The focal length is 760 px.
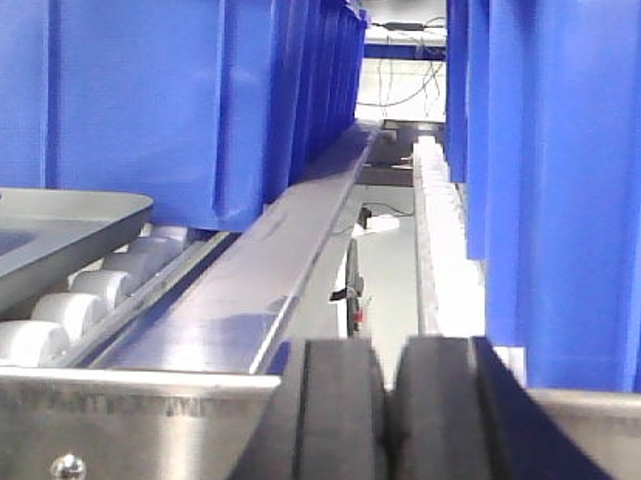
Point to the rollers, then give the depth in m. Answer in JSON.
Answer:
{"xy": [65, 307], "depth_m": 0.328}

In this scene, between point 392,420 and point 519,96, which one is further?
point 519,96

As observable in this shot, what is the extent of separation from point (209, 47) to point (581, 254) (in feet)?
0.987

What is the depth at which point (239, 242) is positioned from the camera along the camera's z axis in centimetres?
34.7

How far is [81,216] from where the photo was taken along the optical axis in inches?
17.82

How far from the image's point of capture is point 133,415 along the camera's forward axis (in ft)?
0.565

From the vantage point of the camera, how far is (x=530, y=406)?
9.1 centimetres

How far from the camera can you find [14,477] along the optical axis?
176 millimetres

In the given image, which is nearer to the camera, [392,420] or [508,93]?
[392,420]

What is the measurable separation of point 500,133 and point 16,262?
197 mm

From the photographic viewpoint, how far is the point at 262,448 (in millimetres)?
89

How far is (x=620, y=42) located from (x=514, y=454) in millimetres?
129

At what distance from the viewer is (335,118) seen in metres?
0.736

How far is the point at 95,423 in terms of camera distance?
0.173 meters

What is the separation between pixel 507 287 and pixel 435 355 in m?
0.121

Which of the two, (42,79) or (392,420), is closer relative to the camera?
(392,420)

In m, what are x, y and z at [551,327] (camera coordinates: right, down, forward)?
(0.060, 0.023, 0.197)

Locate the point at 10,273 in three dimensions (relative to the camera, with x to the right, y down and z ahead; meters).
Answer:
(-0.116, 0.012, 0.299)
